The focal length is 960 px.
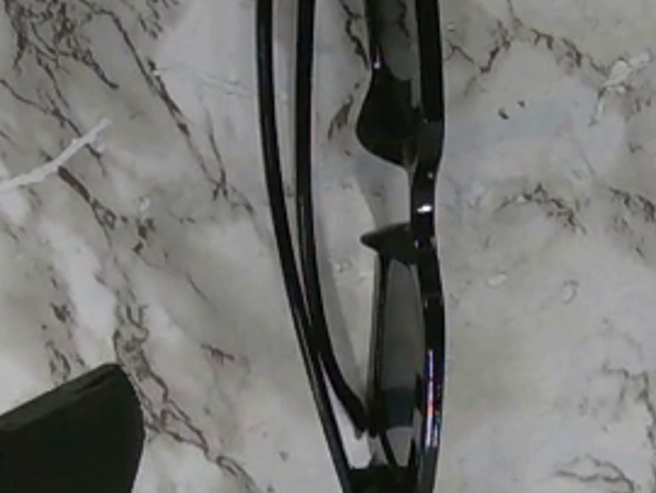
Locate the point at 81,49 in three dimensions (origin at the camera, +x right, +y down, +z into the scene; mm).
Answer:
(-49, -39, 199)

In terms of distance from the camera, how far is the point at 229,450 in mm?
240

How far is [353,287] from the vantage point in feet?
0.724

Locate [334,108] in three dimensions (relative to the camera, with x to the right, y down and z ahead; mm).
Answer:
(2, -29, 203)

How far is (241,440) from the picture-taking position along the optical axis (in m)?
0.239

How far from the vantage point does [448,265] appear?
0.218m

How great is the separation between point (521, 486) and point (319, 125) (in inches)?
4.34

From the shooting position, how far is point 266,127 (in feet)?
0.668

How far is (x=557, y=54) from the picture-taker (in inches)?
7.79

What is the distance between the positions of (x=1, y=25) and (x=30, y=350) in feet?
0.244

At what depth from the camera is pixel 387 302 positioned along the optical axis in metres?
0.215

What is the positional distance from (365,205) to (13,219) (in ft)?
0.249

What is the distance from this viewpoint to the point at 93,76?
20.2 cm

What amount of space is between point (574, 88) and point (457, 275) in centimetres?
5.0

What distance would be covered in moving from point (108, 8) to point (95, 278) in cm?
6.0

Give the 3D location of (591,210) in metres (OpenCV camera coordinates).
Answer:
(0.060, -0.008, 0.212)

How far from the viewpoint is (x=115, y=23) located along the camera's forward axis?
7.76 inches

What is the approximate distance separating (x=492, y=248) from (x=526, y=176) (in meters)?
0.019
